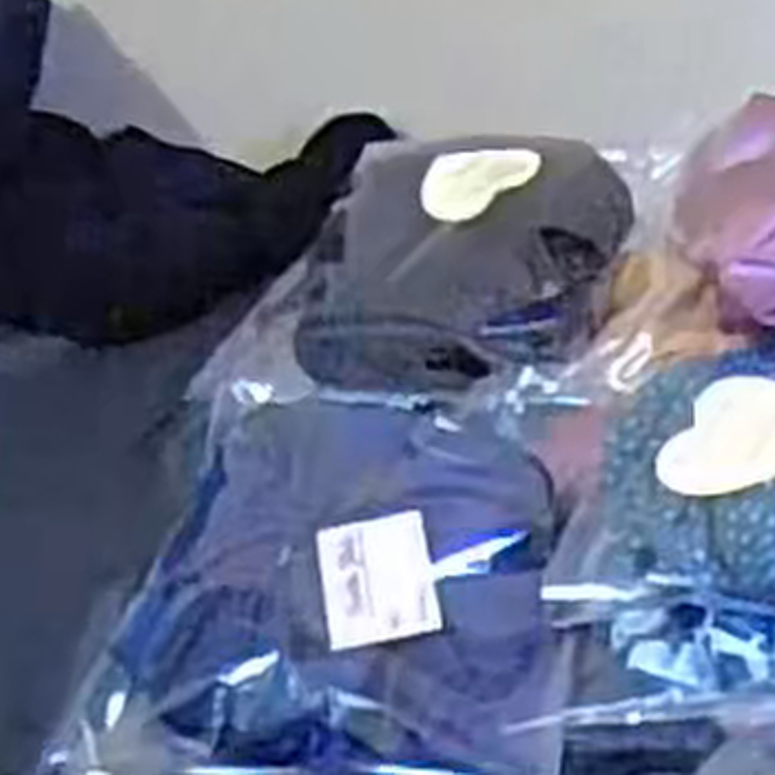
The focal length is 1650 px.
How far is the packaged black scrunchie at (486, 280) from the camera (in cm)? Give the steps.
Endpoints: (310, 257), (620, 255)
True size ≈ 11.3 cm
Apparent size = sqrt((620 - 310)^2 + (257 - 255)^2) = 310 px
Distance = focal length * true size / apparent size = 1650 * 11.3 / 310 = 60.1 cm
